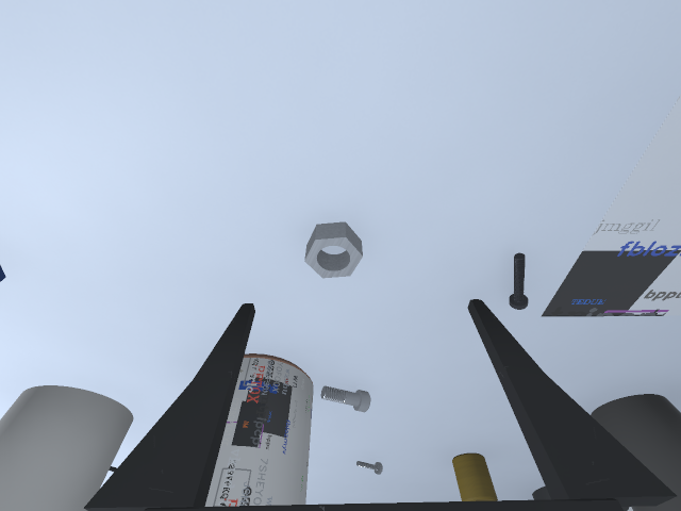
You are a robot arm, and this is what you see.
Prompt: Looking at this photo, what's the depth of pixel x=69, y=363? (Unit: centimeters)
Response: About 18.1 centimeters.

Prompt: What is the range offset of the bolt @ x=347, y=397 behind the can @ x=265, y=437? (Unit: centimeters)
Response: About 5.1 centimeters.

Prompt: Give me the range from the camera to the cup @ x=648, y=438. (Unit: centimeters)
Response: About 18.8 centimeters.

Prompt: how far away is pixel x=402, y=485 from the camera in this shot
(Unit: centimeters)
Response: About 34.2 centimeters.

Prompt: From the camera's point of view, is the cylinder @ x=474, y=478 more than 10 centimeters away? Answer yes or no.
Response: Yes.

Prompt: Looking at this photo, what's the depth of the nut @ x=333, y=261? (Unit: centimeters)
Response: About 12.4 centimeters.

Prompt: Please tell me whether pixel x=88, y=374 or pixel x=43, y=307 is farther from the camera.
Response: Pixel x=88, y=374.

Prompt: Tell me if pixel x=230, y=281 is farther away than pixel x=375, y=432. Answer yes or no.
Response: No.

